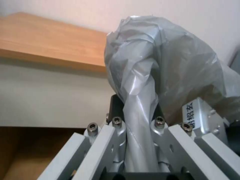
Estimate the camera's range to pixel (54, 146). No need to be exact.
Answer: 55 centimeters
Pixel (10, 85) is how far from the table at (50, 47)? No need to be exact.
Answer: 10 centimeters
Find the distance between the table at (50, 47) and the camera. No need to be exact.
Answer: 27 centimeters
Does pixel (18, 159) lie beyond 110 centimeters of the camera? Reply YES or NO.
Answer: NO
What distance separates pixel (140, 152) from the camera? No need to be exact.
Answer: 9 centimeters
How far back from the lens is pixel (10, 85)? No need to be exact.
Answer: 26 centimeters
